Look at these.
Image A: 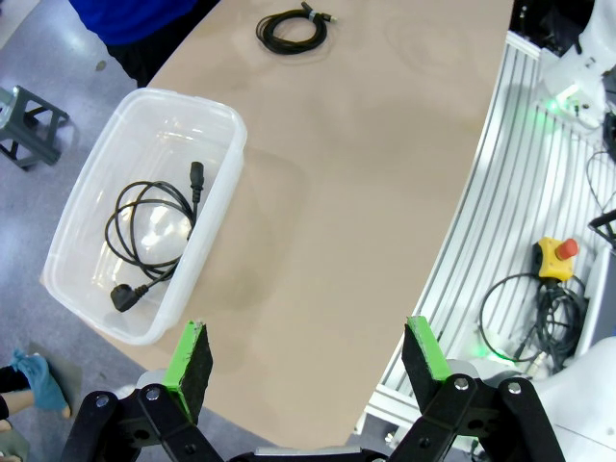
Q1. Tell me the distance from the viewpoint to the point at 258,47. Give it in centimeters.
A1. 59

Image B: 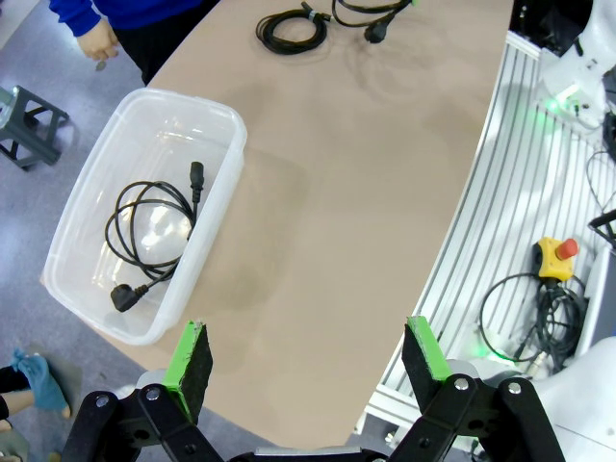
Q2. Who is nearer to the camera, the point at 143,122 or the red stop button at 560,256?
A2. point at 143,122

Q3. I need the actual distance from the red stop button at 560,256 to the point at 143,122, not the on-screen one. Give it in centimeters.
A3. 80

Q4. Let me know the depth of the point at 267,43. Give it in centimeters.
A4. 57

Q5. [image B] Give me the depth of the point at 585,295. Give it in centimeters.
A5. 60

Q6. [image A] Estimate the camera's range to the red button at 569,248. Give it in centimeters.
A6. 54

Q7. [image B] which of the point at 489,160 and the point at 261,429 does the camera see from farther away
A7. point at 489,160

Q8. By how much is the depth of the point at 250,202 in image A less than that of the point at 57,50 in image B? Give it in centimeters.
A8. 120

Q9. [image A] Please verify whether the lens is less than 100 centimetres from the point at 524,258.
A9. Yep.

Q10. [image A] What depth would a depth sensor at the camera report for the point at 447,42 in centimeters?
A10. 59

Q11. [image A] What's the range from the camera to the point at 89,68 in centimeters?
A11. 167

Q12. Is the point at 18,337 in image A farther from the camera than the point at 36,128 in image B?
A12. Nope.

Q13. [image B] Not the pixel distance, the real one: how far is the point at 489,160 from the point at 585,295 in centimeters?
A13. 39

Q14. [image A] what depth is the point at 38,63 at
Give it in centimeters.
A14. 171

